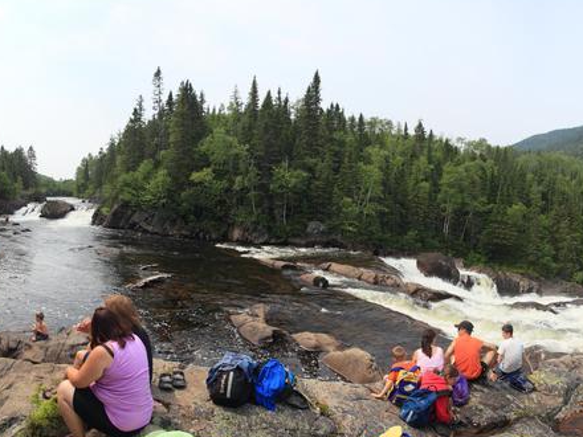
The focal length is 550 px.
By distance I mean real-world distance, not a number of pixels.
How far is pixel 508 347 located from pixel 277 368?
20.1ft

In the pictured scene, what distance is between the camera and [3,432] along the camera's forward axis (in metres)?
8.97

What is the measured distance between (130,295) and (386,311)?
1160cm

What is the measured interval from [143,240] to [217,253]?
11089 millimetres

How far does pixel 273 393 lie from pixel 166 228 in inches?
2220

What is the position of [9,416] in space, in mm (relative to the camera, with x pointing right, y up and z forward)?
(-4130, -2990, 9202)

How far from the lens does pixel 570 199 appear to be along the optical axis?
69434 millimetres

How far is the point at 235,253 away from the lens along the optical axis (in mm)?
47704

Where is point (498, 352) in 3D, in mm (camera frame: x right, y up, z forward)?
(4870, -3149, 12328)

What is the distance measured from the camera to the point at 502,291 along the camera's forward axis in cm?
4050

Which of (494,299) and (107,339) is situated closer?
(107,339)

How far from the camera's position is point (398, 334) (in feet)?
73.5

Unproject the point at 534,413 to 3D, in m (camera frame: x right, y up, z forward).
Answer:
(5.15, -4.14, 11.01)

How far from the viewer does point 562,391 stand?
12.3 metres

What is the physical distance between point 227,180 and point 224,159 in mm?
2545

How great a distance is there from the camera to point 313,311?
25597mm

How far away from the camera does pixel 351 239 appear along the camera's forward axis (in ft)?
189

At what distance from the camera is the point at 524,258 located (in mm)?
57876

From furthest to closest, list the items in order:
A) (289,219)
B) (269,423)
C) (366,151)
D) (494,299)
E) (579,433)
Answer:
(366,151) > (289,219) > (494,299) > (579,433) > (269,423)

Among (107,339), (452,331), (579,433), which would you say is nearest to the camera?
(107,339)

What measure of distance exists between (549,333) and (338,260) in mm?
21796

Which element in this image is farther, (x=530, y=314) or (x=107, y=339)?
(x=530, y=314)

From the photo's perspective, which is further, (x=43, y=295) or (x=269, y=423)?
(x=43, y=295)
